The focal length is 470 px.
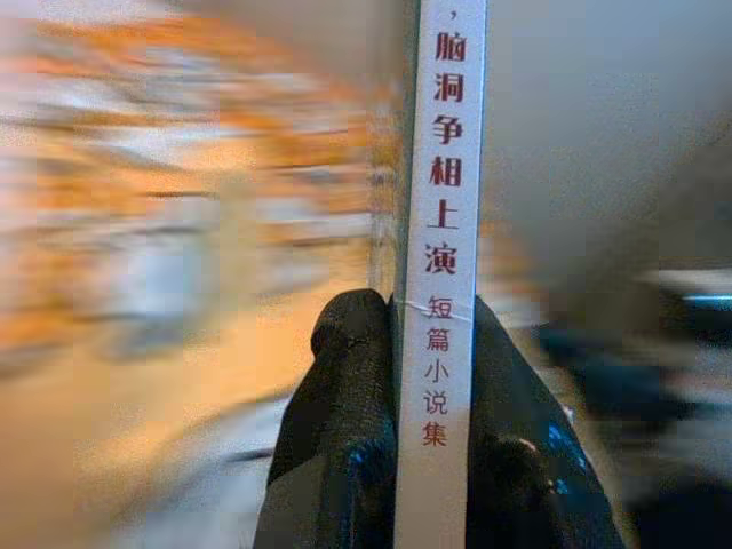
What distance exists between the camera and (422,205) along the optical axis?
65mm

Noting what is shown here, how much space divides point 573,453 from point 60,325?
1.147 ft

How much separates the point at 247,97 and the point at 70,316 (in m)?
0.73

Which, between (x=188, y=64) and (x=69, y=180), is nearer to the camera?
(x=69, y=180)

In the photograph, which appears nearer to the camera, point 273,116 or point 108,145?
point 108,145

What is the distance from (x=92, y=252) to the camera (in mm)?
352

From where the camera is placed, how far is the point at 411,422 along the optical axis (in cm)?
6.1

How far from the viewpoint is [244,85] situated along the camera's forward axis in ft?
3.24

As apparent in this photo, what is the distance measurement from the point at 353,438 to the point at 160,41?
3.665 feet

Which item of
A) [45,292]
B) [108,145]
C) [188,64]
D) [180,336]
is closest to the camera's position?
[45,292]

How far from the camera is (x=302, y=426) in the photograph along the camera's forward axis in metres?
0.06

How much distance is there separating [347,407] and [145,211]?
392 millimetres

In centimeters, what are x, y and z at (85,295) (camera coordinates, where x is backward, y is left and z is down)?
(-33.0, 20.1, 1.3)

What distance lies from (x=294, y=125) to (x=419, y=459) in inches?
37.81

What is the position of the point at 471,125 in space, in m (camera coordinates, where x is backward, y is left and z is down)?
(-0.066, -0.014, -0.021)

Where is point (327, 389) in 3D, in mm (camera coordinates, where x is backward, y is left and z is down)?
(-65, 6, 16)

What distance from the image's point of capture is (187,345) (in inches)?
15.23

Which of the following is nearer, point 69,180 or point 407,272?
point 407,272

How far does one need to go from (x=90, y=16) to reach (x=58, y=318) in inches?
33.46

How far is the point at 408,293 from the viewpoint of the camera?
0.207 feet

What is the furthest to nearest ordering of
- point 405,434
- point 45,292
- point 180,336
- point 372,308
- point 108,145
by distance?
1. point 108,145
2. point 180,336
3. point 45,292
4. point 372,308
5. point 405,434

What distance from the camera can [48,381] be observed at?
0.986 feet

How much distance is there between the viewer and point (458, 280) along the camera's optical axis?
0.211ft
